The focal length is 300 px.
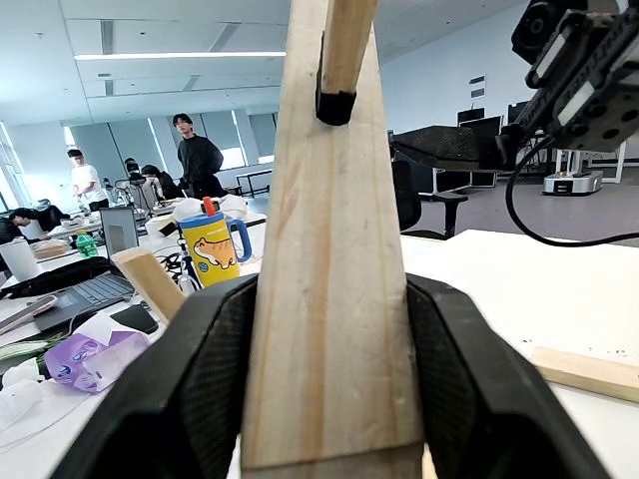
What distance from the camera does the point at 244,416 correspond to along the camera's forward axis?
0.066 metres

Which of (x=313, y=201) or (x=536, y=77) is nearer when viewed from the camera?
(x=313, y=201)

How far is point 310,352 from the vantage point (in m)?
0.070

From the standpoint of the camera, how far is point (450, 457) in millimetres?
56

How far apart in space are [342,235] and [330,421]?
0.148 ft

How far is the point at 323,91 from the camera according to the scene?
3.50 inches

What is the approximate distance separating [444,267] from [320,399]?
0.643 metres

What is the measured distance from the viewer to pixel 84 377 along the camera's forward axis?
46.9 cm

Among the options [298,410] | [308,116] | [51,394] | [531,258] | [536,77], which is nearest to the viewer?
[298,410]

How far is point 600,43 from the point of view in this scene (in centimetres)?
13.3

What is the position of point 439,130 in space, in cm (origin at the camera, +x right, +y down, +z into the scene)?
(7.8, -9.1, 21.0)

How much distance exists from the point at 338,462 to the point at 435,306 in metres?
0.039

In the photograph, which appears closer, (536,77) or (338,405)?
(338,405)

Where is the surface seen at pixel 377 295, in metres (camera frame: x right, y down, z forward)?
(0.013, 0.009, 0.076)

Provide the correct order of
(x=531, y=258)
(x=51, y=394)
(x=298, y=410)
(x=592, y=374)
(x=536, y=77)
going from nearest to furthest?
(x=298, y=410), (x=536, y=77), (x=592, y=374), (x=51, y=394), (x=531, y=258)

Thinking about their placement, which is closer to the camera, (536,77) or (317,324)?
(317,324)

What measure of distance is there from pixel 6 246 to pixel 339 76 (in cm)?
153.8

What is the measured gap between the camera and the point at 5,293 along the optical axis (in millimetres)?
1037

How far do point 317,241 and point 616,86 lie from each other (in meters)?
0.154

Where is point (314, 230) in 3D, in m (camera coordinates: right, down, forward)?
(-0.003, -0.009, 0.082)

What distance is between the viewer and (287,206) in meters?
0.084

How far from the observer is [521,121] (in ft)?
0.643

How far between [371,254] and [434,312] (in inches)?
0.88
